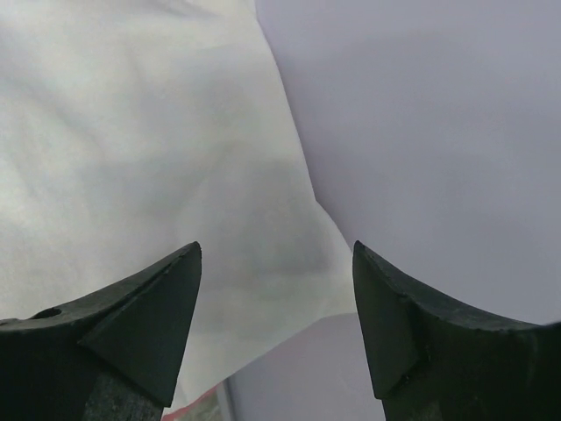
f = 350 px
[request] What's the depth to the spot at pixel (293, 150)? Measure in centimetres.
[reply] 20.7
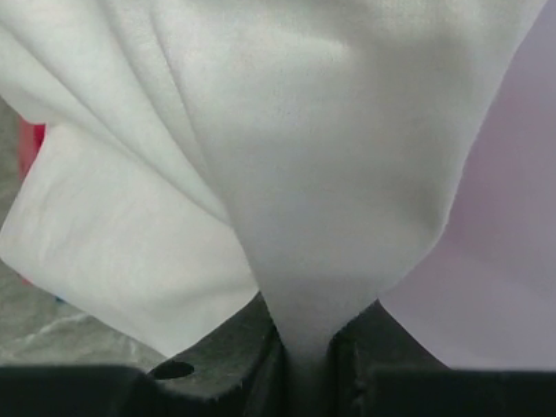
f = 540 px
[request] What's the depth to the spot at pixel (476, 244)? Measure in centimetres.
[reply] 38.2
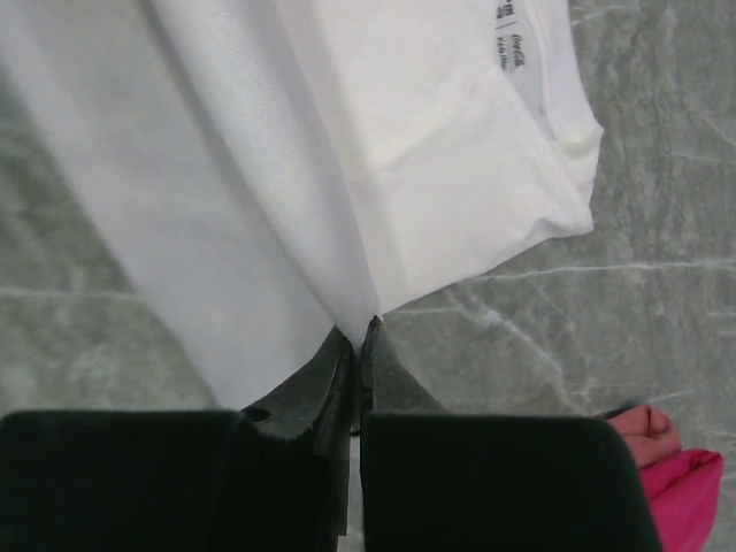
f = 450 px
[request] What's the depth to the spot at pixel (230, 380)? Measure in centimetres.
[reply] 25.3
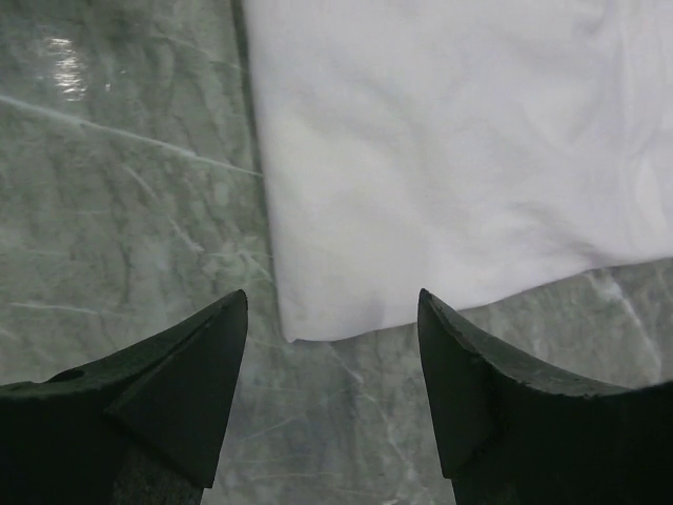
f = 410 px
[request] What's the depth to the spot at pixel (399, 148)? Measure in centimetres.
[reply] 17.6
